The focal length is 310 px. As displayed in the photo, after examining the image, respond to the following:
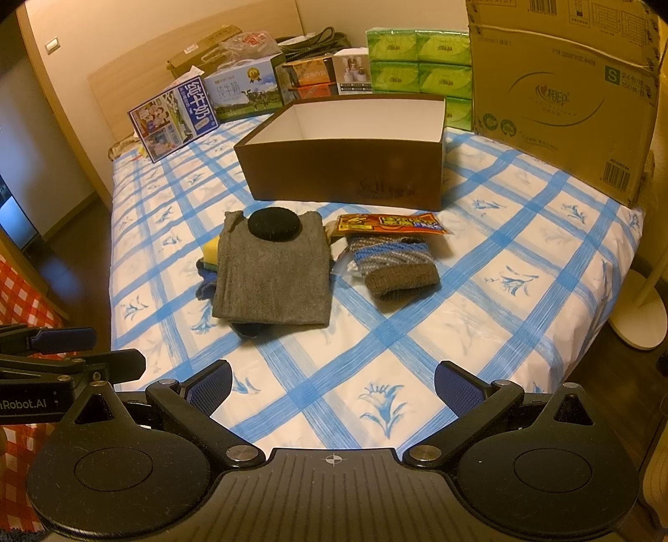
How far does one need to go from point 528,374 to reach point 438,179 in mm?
285

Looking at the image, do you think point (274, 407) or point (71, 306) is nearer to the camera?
point (274, 407)

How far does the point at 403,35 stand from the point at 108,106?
5.165 ft

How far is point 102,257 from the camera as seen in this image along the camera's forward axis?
1.657 meters

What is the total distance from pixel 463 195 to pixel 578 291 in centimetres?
24.3

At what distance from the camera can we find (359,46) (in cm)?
131.1

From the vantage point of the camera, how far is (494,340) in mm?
298

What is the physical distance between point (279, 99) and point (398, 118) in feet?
1.751

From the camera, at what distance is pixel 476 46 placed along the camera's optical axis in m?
0.445

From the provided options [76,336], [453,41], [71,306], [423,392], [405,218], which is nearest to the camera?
[76,336]

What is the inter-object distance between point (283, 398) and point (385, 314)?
0.146 meters

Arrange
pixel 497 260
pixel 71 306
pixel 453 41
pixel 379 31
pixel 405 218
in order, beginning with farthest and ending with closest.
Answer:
pixel 71 306, pixel 379 31, pixel 453 41, pixel 405 218, pixel 497 260

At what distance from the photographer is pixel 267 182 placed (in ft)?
1.701

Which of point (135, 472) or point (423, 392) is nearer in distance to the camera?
point (135, 472)

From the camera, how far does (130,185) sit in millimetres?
823

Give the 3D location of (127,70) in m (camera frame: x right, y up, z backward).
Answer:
(-1.108, 1.169, -1.090)

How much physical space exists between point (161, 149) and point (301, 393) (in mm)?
998

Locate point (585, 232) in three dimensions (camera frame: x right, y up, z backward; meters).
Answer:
(0.392, 0.086, -0.362)

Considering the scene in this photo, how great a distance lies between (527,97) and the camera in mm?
437

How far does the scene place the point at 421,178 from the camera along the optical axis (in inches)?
16.37

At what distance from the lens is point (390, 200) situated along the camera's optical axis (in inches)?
18.32

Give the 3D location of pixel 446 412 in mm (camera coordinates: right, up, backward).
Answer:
(106, -118, -264)

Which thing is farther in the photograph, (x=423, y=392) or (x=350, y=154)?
(x=350, y=154)
